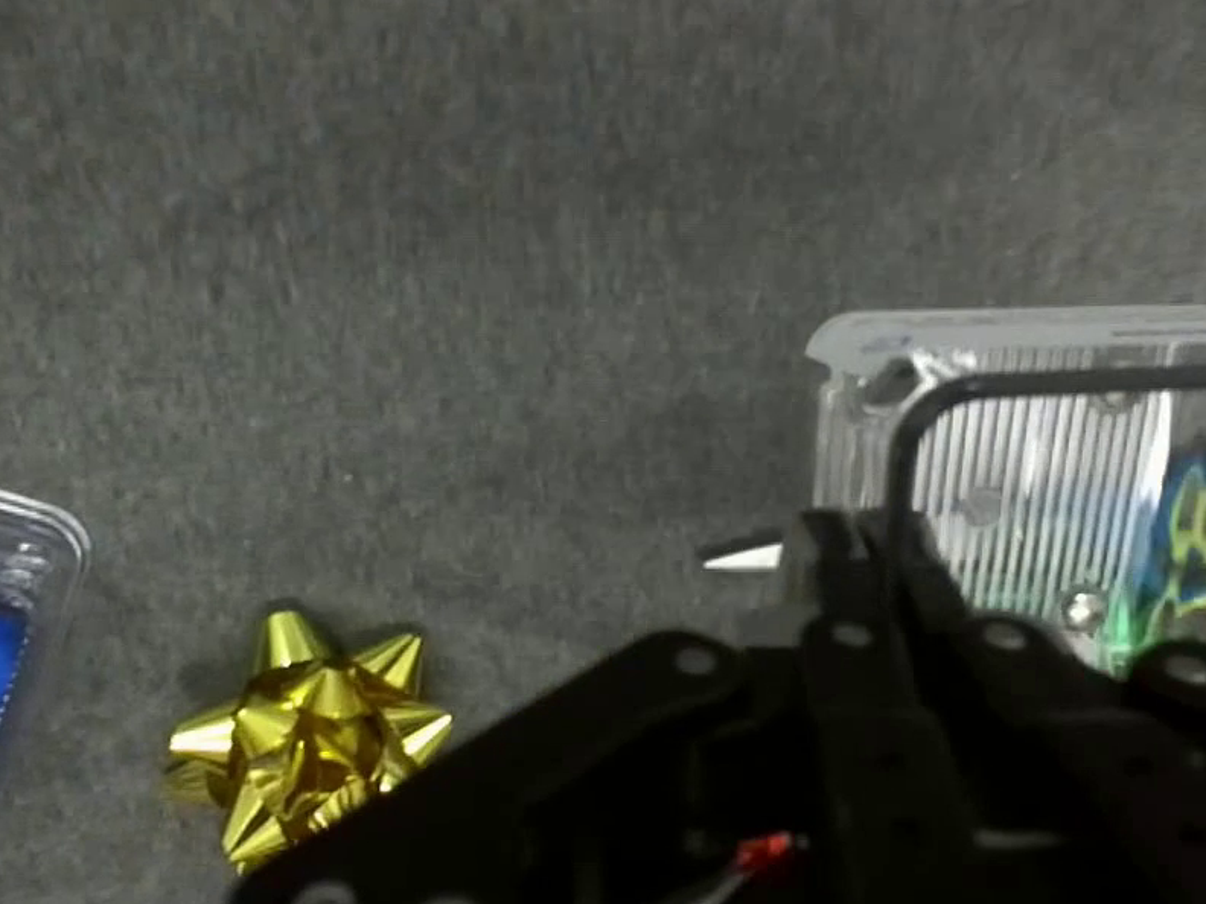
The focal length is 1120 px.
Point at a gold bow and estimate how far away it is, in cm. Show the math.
Pixel: (312, 746)
Edge pixels: (174, 790), (420, 650)
Apparent span = √((420 - 174)² + (790 - 650)²) = 283 px
Real span ≈ 6.8 cm
Distance = focal length · real span / apparent span = 1120 · 6.8 / 283 = 26.9 cm
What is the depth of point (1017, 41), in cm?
25.5
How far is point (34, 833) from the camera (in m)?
0.278
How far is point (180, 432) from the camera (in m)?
0.250
